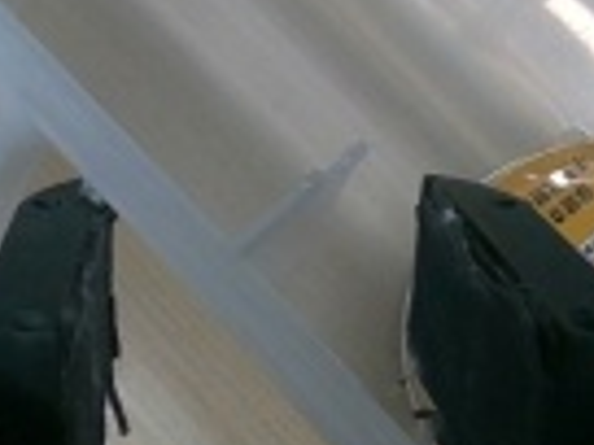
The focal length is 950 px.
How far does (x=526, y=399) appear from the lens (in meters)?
0.080

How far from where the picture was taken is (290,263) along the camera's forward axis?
0.619 feet

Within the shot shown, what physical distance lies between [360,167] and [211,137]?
0.030m

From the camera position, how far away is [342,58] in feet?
0.640

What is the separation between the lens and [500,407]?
85 millimetres

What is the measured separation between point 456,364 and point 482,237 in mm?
13

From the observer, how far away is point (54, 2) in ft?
0.636

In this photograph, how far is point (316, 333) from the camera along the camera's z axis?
0.186m

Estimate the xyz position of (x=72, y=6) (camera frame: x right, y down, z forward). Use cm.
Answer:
(-4.7, -4.5, 19.4)

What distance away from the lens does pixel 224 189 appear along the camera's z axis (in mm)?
190

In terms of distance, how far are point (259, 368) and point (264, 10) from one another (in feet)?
0.239

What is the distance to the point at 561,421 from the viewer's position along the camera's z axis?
7.7 cm

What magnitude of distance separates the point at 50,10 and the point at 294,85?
2.11 inches

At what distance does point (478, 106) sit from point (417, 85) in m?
0.013

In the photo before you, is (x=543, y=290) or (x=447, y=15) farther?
(x=447, y=15)

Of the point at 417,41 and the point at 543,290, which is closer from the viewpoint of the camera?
the point at 543,290

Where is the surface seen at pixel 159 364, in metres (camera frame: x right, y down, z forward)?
(-0.027, 0.028, 0.185)

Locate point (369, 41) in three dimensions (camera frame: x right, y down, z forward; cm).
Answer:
(1.4, -3.7, 19.6)

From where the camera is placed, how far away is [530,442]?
3.11 inches
